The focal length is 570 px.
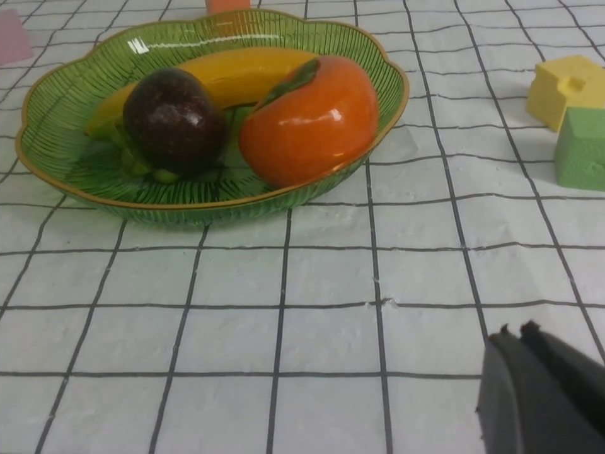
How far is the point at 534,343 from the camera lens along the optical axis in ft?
0.336

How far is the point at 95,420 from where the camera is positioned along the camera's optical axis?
24.7 cm

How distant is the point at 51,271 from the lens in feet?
1.036

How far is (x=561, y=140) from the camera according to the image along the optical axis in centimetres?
35.3

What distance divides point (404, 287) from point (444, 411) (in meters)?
0.070

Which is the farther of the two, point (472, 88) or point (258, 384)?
point (472, 88)

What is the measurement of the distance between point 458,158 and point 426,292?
12.0 centimetres

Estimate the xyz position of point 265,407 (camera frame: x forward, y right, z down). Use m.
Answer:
(0.247, -0.016, 0.078)

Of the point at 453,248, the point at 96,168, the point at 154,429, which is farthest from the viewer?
the point at 96,168

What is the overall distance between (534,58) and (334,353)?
0.331 metres

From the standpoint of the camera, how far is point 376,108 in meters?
0.333

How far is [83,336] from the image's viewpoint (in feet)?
0.924

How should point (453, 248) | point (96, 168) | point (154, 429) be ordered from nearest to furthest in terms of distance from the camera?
point (154, 429), point (453, 248), point (96, 168)

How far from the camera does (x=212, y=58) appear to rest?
1.328 ft

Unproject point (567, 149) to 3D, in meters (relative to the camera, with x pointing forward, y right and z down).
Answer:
(0.337, 0.154, -0.045)

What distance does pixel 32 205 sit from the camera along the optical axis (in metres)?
0.362

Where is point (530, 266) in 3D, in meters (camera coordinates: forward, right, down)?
(0.299, 0.119, 0.021)

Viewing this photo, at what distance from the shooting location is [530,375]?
0.092 metres

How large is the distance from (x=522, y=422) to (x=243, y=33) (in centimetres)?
43.6

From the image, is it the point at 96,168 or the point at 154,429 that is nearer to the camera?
the point at 154,429

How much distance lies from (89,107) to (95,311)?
0.190m

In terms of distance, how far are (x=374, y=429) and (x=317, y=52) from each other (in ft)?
1.014

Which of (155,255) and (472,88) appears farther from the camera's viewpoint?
(472,88)
